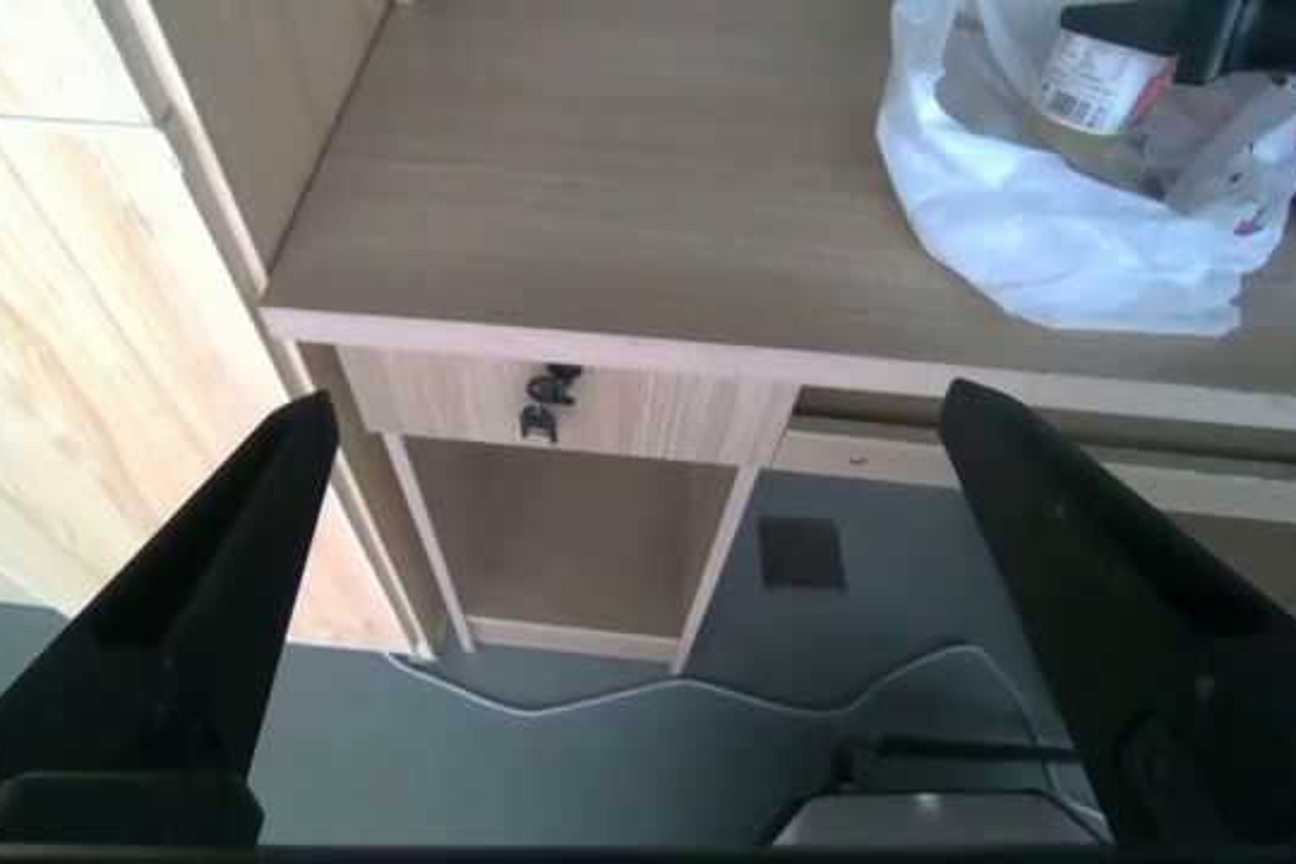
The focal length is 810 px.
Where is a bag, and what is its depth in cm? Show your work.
Location: (1081, 253)
Edges: (884, 101), (1276, 246)
Apparent size = sqrt((1276 - 884)^2 + (246 - 101)^2) = 418 px
Physical size ≈ 21.7 cm
Depth = focal length * physical size / apparent size = 810 * 21.7 / 418 = 42.1 cm
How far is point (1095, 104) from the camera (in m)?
0.477
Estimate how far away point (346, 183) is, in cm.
50.7
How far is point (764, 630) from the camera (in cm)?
108.2
